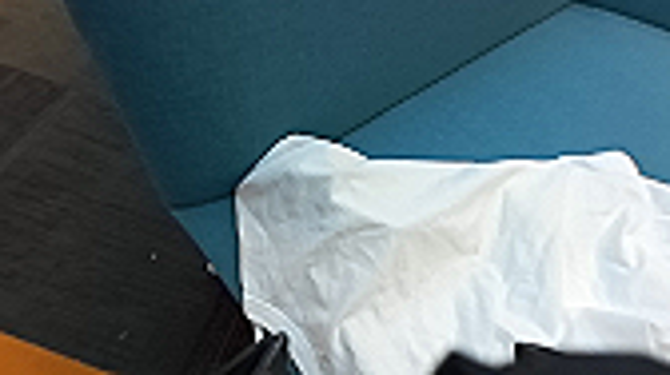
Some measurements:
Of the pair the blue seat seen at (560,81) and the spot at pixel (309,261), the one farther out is the blue seat seen at (560,81).
